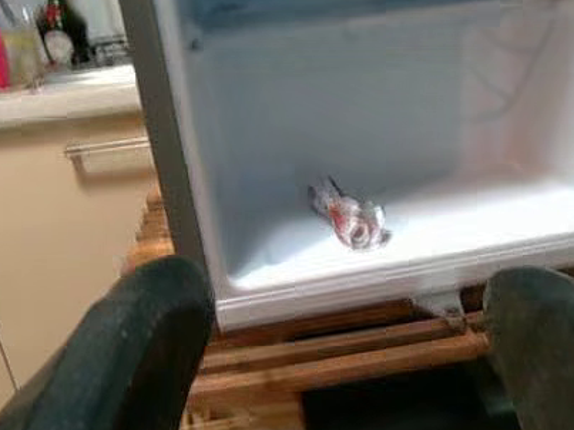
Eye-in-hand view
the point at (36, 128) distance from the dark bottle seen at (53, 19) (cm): 39.2
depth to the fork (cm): No fork in view.
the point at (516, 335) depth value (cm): 9.0
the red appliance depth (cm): No red appliance in view.
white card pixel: Not found.
